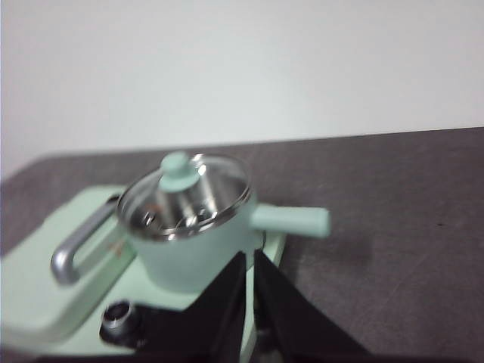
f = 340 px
1. You're looking through the wrist camera. How would you move to aim straight at the chrome handle? Answer in a sentence.
Along its own axes, the gripper should go toward the chrome handle by 197mm left and 158mm down.
2. What lateral correction lines the TCP up with the mint-green steamer pot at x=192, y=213? Answer in a sentence.
With respect to the gripper tips, the lateral displacement of the mint-green steamer pot is 74mm left.
3. Advance the TCP 100mm along its approach direction: would it remain short of the mint-green steamer pot? (yes/no)
Yes
